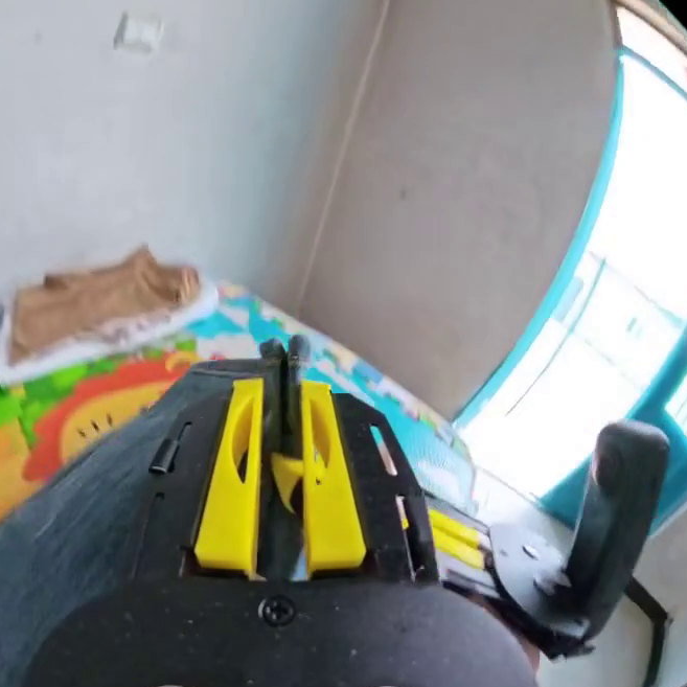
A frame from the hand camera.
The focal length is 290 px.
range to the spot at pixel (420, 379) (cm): 165.6
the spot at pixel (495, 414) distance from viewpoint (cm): 163.1
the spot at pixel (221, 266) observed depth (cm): 118.3
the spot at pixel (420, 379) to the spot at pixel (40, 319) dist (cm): 167.2
